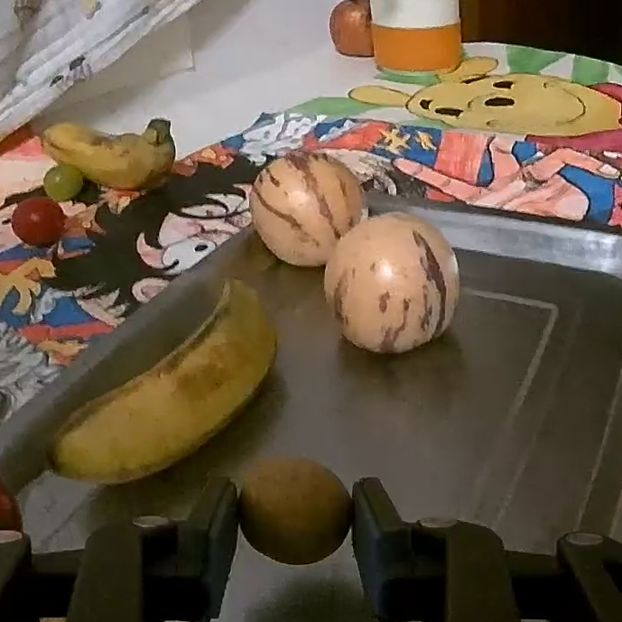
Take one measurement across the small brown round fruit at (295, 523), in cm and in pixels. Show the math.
Real size ≈ 2.1 cm
Edges: (295, 458), (295, 564)
Size in pixels = 564 - 458 = 106 px
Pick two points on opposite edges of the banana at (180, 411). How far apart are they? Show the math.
Real size ≈ 2.9 cm
Edges: (146, 371), (206, 441)
Size in pixels = √((206 - 146)² + (441 - 371)²) = 92 px
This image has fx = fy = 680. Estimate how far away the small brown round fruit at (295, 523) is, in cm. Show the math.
Distance = focal length · real size / size in pixels = 680 · 2.1 / 106 = 13.5 cm
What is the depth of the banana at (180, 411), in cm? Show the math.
Distance = focal length · real size / size in pixels = 680 · 2.9 / 92 = 21.4 cm
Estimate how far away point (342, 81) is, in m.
0.557
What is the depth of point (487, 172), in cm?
35.0
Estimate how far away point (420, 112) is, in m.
0.465
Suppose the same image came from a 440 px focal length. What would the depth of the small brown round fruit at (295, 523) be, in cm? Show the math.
Distance = focal length · real size / size in pixels = 440 · 2.1 / 106 = 8.7 cm
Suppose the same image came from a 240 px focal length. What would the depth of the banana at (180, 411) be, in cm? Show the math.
Distance = focal length · real size / size in pixels = 240 · 2.9 / 92 = 7.6 cm
